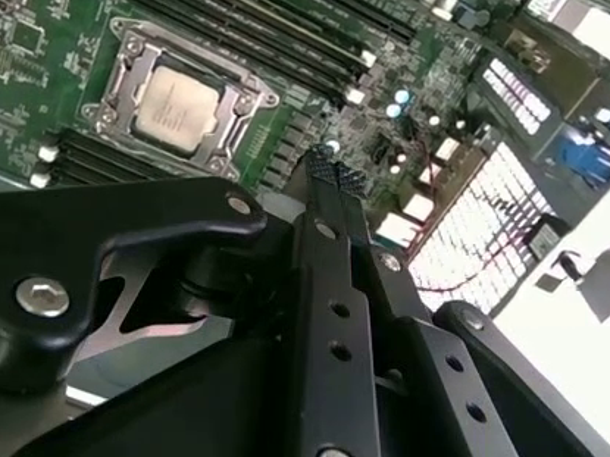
What's the spatial distance between the surface at column 9, row 443 and the surface at column 372, row 33? Measure in centimeters. Answer in a sentence. A straight line from the surface at column 9, row 443 to the surface at column 372, row 33 would be 29.7cm long.
Compute the depth of the surface at column 556, row 132 in camera coordinates. Measure in centimeters. Answer in a sentence. The distance between the lens and the surface at column 556, row 132 is 23.8cm.
What's the range from the camera to the surface at column 9, row 443? Measure in centimeters. Answer in a sentence. The camera depth at the surface at column 9, row 443 is 6.3cm.
How far off is the surface at column 403, row 165 from the surface at column 556, row 132? Measure in centimeters. Answer in a sentence. The Euclidean distance from the surface at column 556, row 132 to the surface at column 403, row 165 measures 13.1cm.
Between the surface at column 116, row 90 and the surface at column 521, row 12, how far is it? Measure in centimeters. Answer in a sentence. The surface at column 521, row 12 and the surface at column 116, row 90 are 22.4cm apart.
Say the depth of the surface at column 403, row 165. Measure in centimeters. Answer in a sentence. Judging by eye, the surface at column 403, row 165 is 36.2cm from the camera.
Please report the distance between the lens and the surface at column 516, row 196. Measure in centimeters. Tell me briefly. The surface at column 516, row 196 sits 28.1cm from the camera.
